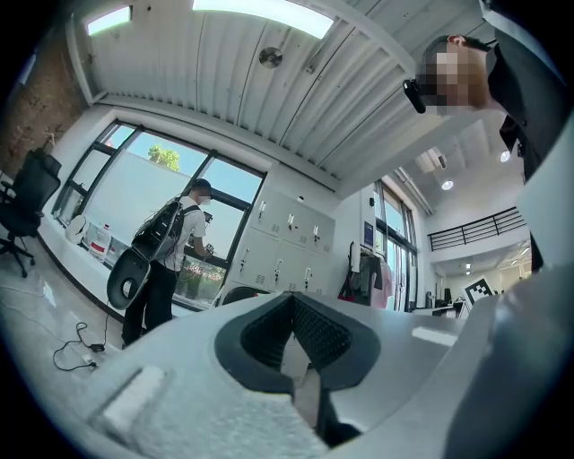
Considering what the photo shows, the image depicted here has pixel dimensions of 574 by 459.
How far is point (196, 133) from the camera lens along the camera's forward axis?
154.3 cm

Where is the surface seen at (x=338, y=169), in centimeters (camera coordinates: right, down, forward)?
(86.3, -94.7, 211.6)

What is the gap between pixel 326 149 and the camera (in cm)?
181.9

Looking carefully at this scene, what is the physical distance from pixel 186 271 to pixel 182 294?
0.969 feet

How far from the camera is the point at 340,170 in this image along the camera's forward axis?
212.5cm

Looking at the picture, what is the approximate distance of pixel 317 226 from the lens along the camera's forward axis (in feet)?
4.525

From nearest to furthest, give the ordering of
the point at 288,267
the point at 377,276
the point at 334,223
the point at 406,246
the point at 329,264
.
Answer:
1. the point at 288,267
2. the point at 329,264
3. the point at 334,223
4. the point at 377,276
5. the point at 406,246

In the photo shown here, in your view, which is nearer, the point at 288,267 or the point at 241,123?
the point at 288,267

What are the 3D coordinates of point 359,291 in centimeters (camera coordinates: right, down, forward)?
(99.1, 91.6, 163.8)

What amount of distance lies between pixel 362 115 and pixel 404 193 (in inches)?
197.85

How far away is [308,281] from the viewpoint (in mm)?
1166

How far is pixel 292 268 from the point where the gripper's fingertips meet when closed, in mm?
1077

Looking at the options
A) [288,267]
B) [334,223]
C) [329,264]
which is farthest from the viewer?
[334,223]

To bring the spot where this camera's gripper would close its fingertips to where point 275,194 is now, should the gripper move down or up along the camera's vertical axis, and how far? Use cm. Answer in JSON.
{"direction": "up", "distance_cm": 34.6}

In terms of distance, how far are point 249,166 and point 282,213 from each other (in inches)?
52.22

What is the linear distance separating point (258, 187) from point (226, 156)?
75.4 cm

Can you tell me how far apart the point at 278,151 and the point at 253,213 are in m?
1.333

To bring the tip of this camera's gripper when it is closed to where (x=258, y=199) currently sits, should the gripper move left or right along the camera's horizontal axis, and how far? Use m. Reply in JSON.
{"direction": "left", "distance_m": 0.262}

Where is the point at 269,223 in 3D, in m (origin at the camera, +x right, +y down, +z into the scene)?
(-0.154, -0.018, 1.157)

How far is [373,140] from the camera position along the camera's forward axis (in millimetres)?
1444

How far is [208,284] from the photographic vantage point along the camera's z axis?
1456 millimetres

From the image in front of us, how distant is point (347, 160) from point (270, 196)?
147.5 cm

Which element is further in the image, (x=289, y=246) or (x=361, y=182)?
(x=361, y=182)

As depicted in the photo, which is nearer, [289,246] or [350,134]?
[289,246]

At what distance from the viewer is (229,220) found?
5.724 ft

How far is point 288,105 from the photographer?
132.6cm

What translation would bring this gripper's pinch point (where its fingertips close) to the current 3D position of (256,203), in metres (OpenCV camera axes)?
(-0.281, -0.244, 1.042)
